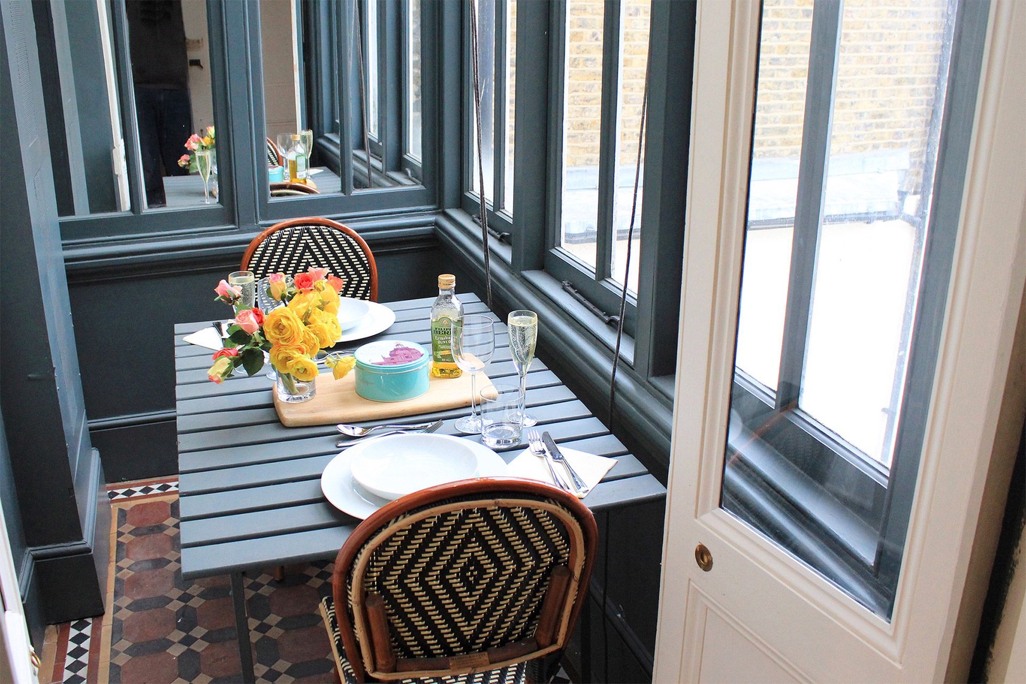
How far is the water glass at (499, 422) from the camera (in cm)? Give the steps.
Opposite edges: (501, 390), (501, 449)
Actual size across the line of sight ≈ 11.9 cm
Size in the image = 449 - 390 = 59 px
Focal length ≈ 880 px
Distance = focal length × actual size / size in the image = 880 × 11.9 / 59 = 177.5 cm
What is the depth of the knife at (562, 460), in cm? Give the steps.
Opposite edges: (541, 433), (585, 494)
Actual size across the line of sight ≈ 14.3 cm
Size in the image = √((585 - 541)² + (494 - 433)²) = 75 px
Distance = focal length × actual size / size in the image = 880 × 14.3 / 75 = 167.8 cm
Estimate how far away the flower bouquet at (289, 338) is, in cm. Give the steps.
Opposite edges: (213, 358), (354, 358)
Actual size across the line of sight ≈ 29.4 cm
Size in the image = 354 - 213 = 141 px
Distance = focal length × actual size / size in the image = 880 × 29.4 / 141 = 183.5 cm
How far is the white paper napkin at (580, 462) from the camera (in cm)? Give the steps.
Opposite edges: (507, 474), (617, 461)
Actual size across the line of sight ≈ 21.0 cm
Size in the image = √((617 - 507)² + (474 - 461)²) = 111 px
Distance = focal length × actual size / size in the image = 880 × 21.0 / 111 = 166.5 cm
